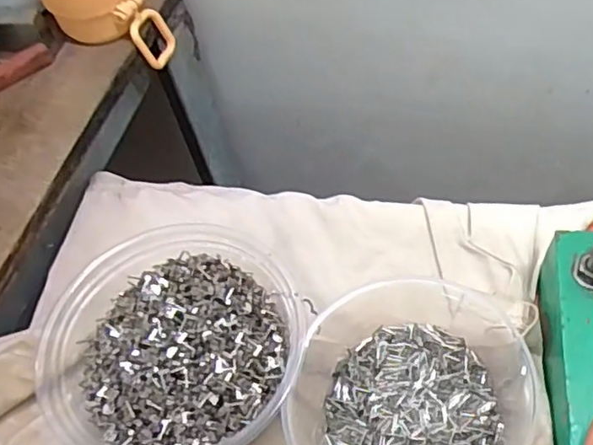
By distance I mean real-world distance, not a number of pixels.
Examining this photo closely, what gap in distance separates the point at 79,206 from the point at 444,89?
0.317m

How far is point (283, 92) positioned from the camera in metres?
0.614

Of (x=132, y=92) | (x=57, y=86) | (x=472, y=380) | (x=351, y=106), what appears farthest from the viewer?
(x=351, y=106)

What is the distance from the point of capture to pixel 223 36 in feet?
1.873

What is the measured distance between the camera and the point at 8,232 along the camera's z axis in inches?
15.90

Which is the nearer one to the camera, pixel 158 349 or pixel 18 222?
pixel 158 349

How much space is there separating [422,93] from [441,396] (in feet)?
1.078

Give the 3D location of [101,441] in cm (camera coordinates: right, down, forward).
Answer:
(-9.6, 10.9, 31.5)

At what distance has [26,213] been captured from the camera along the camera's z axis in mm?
407

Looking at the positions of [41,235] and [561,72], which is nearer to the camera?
[41,235]

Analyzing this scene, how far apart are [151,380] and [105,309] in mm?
59

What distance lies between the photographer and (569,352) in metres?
0.289

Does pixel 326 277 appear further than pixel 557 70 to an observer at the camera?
No

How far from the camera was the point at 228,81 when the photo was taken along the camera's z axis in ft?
2.006

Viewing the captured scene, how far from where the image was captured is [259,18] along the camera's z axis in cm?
54.6

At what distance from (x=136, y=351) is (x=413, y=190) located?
0.418 m

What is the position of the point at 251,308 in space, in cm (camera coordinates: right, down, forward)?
(-2.4, 4.7, 34.3)

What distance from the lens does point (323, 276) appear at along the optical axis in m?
0.391

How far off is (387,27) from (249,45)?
0.131m

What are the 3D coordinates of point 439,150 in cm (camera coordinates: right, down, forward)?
(14.6, -7.4, 62.0)

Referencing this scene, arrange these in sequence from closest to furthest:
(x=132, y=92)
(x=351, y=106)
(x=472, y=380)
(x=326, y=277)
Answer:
(x=472, y=380)
(x=326, y=277)
(x=132, y=92)
(x=351, y=106)

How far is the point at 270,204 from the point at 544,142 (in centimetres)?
28.5

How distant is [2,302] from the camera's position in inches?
15.53
